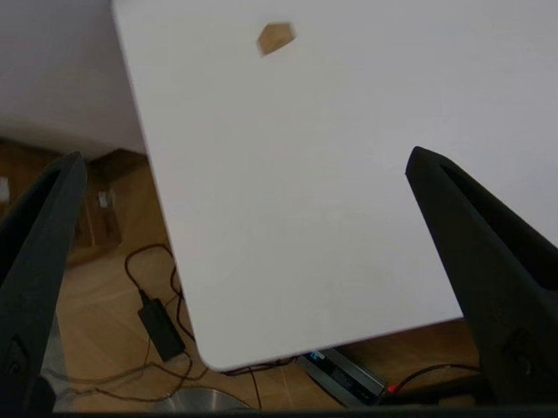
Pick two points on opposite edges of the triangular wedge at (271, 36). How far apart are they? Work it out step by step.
Actual span ≈ 4.9 cm
Edge pixels: (257, 44), (292, 26)
Span in the image = √((292 − 257)² + (44 − 26)²) = 39 px
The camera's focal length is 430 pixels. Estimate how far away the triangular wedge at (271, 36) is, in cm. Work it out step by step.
Distance = focal length × actual span ÷ span in the image = 430 × 4.9 ÷ 39 = 54.0 cm
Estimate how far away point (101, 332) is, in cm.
155.6
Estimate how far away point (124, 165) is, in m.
1.594
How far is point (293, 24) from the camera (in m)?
0.555
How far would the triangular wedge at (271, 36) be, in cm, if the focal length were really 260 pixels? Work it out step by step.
Distance = focal length × actual span ÷ span in the image = 260 × 4.9 ÷ 39 = 32.7 cm
